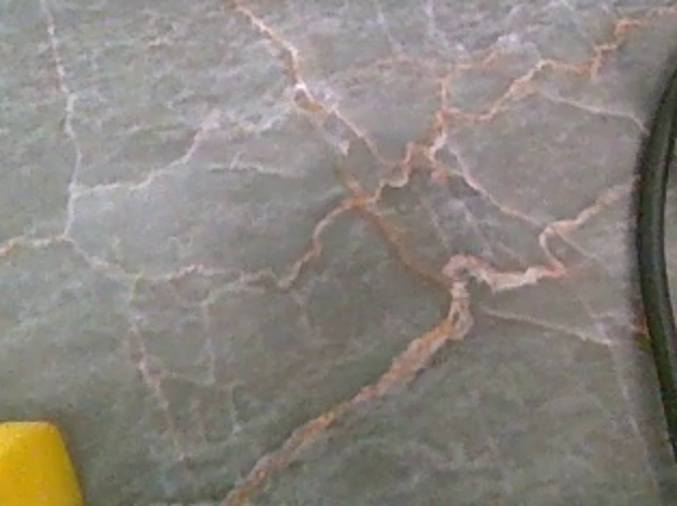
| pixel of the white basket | Not visible. |
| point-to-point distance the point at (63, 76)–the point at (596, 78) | 64 mm. |
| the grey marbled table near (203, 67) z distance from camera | 102 mm. |
